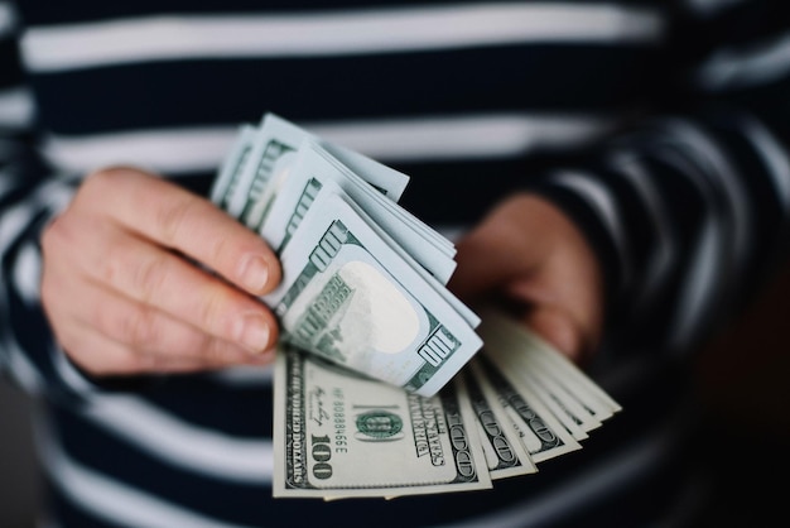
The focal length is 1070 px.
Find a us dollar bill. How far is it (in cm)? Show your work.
Location: (369, 435)
Edges: (275, 414), (482, 460)
Span in pixels = √((482 - 275)² + (460 - 414)²) = 212 px
Real span ≈ 7.0 cm
Depth = focal length × real span / span in pixels = 1070 × 7.0 / 212 = 35.3 cm
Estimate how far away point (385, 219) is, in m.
0.347
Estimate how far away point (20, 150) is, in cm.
52.0
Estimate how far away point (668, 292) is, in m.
0.479
